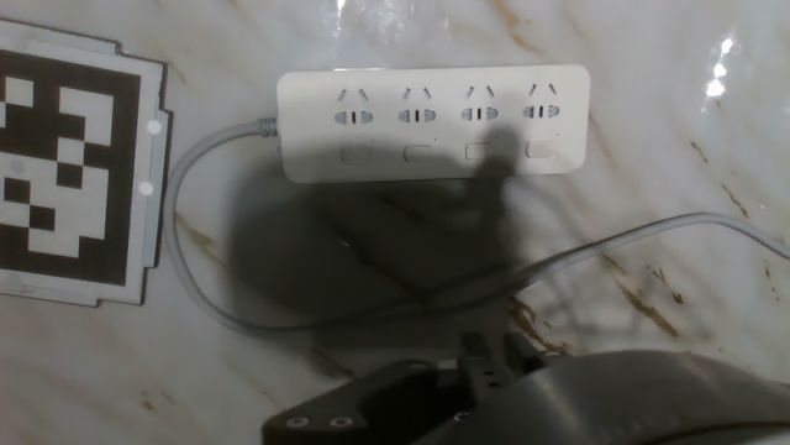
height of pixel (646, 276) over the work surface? Pixel (646, 276) is 0.0 cm above the work surface.
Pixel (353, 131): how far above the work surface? Pixel (353, 131) is 2.9 cm above the work surface.
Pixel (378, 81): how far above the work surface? Pixel (378, 81) is 2.9 cm above the work surface.
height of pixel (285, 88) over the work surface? Pixel (285, 88) is 2.9 cm above the work surface.
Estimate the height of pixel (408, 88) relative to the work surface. Relative to the work surface, the height of pixel (408, 88) is 2.9 cm.
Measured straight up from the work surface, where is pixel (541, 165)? Relative to the work surface, the height of pixel (541, 165) is 2.8 cm.
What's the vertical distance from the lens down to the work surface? The lens's height over the work surface is 40.3 cm.
